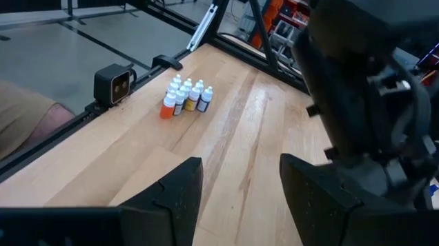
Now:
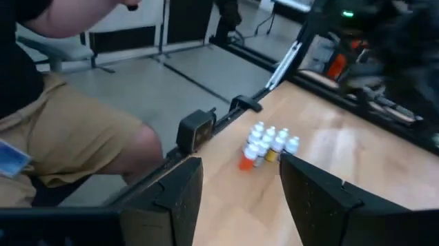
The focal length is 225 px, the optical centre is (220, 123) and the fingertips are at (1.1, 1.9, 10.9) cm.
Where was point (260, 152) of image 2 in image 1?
[177, 100]
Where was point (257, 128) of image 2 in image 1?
[174, 80]
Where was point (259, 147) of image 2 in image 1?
[176, 95]
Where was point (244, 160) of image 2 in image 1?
[163, 109]
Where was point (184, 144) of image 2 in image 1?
[102, 98]
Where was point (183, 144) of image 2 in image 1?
[101, 98]
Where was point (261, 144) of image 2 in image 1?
[178, 93]
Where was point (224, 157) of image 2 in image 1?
[145, 109]
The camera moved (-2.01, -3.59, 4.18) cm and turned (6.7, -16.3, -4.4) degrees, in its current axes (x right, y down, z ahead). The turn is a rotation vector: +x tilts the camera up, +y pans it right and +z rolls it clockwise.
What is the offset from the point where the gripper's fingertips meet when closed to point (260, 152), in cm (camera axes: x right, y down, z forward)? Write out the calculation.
Match in image 1: (177, 100)
Lens distortion: small
Corrected for the turn = (177, 100) rotated by (-6.7, 16.3, 4.4) degrees = (243, 126)
Parallax in y = 126 - 152 = -26 px
Pixels from centre = 126 - 123 = 3 px
Depth = (focal length * move down - pixels from centre * move ahead) / parallax = (225 * (-3.59) - 3 * 4.18) / (-26) = (-807.75 - 12.54) / (-26) = -820.29 / (-26) = 31.5 cm
Right of the camera = (x - centre x) * depth / focal length = (260 - 220) * 31.5 / 225 = 5.6 cm
Down from the camera = (y - centre y) * depth / focal length = (152 - 123) * 31.5 / 225 = 4.1 cm
Offset = (right, down, depth) - fingertips = (5.6, 4.1, 31.5) - (1.1, 1.9, 10.9) = (4.5, 2.2, 20.6) cm
Between the fingers? no
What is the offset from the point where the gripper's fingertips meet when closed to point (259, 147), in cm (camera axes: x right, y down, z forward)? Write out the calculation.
Match in image 1: (176, 95)
Lens distortion: small
Corrected for the turn = (176, 95) rotated by (-6.7, 16.3, 4.4) degrees = (242, 121)
Parallax in y = 121 - 147 = -26 px
Pixels from centre = 121 - 123 = -2 px
Depth = (focal length * move down - pixels from centre * move ahead) / parallax = (225 * (-3.59) - (-2) * 4.18) / (-26) = (-807.75 - (-8.36)) / (-26) = -799.39 / (-26) = 30.7 cm
Right of the camera = (x - centre x) * depth / focal length = (259 - 220) * 30.7 / 225 = 5.3 cm
Down from the camera = (y - centre y) * depth / focal length = (147 - 123) * 30.7 / 225 = 3.3 cm
Offset = (right, down, depth) - fingertips = (5.3, 3.3, 30.7) - (1.1, 1.9, 10.9) = (4.2, 1.4, 19.8) cm
Between the fingers? no
